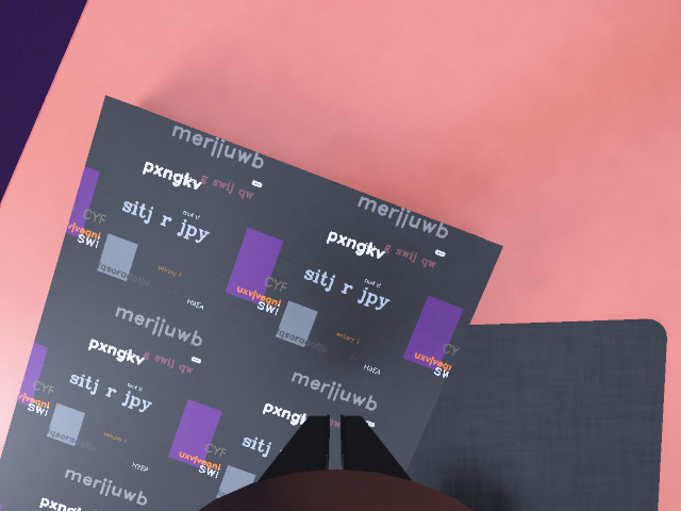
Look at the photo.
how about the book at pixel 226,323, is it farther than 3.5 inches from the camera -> yes
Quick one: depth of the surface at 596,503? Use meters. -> 0.21 meters from the camera.
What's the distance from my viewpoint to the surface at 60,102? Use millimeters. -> The camera is 192 millimeters from the surface at 60,102.
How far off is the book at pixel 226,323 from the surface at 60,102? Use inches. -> roughly 4 inches
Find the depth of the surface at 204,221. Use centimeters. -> Around 17 centimeters.
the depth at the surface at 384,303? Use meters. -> Looks like 0.17 meters.
